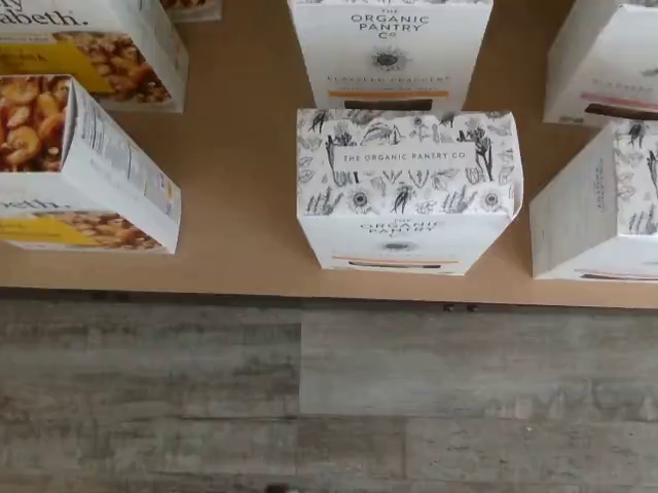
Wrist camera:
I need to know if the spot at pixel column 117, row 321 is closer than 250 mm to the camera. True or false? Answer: false
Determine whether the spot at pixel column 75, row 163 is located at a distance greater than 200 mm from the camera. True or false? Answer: true
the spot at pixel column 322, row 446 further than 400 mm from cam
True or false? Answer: true
